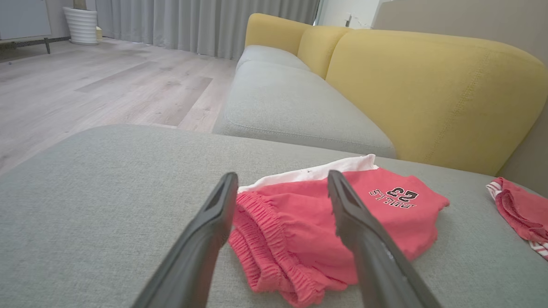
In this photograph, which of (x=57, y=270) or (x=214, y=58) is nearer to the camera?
(x=57, y=270)

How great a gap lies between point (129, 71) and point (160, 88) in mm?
496

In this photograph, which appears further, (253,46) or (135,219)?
(253,46)

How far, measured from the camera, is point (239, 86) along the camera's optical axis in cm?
90.0

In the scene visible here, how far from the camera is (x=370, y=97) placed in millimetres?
986

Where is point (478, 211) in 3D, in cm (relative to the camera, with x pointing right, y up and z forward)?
(34.0, -9.6, 35.5)

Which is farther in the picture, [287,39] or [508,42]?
[287,39]

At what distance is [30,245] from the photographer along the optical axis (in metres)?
0.197

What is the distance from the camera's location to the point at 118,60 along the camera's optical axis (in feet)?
7.409

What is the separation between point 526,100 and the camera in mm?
562

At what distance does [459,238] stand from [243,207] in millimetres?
296

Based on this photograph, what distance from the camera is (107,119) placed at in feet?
3.926

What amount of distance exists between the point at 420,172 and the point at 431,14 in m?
1.126

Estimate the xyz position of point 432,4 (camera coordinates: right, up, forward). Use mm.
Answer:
(818, 775, 1125)

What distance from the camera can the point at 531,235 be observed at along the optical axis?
0.303 metres

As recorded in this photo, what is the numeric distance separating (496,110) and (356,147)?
0.377 metres

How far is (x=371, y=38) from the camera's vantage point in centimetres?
110.2
